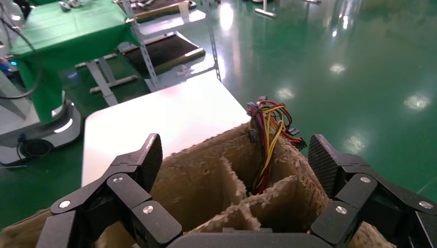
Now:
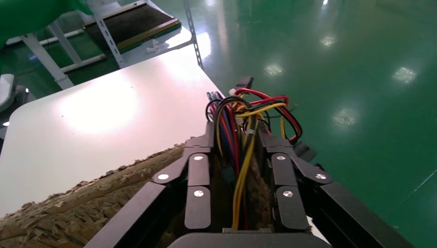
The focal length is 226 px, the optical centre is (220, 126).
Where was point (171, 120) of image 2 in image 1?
[207, 126]
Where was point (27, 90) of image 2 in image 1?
[72, 104]
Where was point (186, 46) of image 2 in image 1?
[210, 71]
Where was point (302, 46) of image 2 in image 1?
[310, 72]
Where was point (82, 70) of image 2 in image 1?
[116, 88]
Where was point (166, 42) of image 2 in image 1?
[192, 67]
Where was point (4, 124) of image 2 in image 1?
[55, 130]
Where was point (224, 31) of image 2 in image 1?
[241, 58]
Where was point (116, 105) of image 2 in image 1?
[164, 115]
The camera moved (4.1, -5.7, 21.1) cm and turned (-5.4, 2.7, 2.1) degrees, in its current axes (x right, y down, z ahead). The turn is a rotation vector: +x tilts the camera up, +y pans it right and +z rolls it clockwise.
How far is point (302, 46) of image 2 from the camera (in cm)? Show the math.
In image 1: (310, 72)
Lens distortion: small
With the camera's turn undone = (310, 72) rotated by (5.4, -2.7, -2.1) degrees = (298, 47)
Disparity in x = 298 - 302 = -4 px, too small to triangulate
Depth by eye ≈ 196.6 cm
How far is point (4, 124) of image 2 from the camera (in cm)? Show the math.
In image 1: (55, 130)
Lens distortion: small
With the camera's turn undone = (55, 130) rotated by (5.4, -2.7, -2.1) degrees = (38, 115)
Disparity in x = 38 - 4 = 34 px
Pixels from centre = 38 - 220 = -182 px
Depth = (focal length × move right - pixels from centre × move ahead) / disparity = (226 × 4.1 - (-182) × 21.1) / 34 = (926.6 - (-3840.2)) / 34 = 4766.8 / 34 = 140.2 cm
